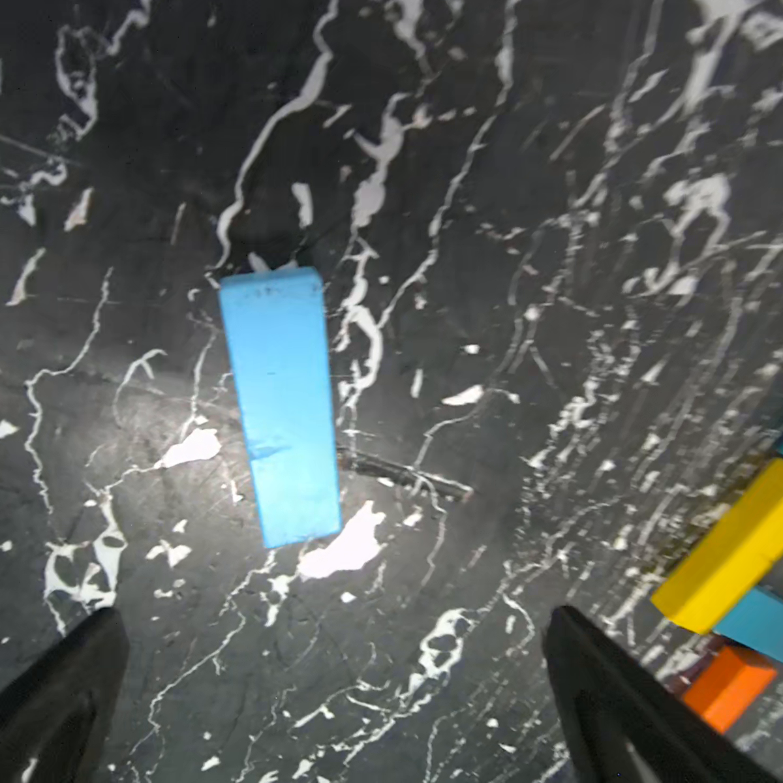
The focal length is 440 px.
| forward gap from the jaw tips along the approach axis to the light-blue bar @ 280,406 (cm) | 5.6 |
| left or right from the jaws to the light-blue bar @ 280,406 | left |
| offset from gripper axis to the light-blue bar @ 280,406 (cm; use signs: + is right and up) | [-1.8, 2.0] |
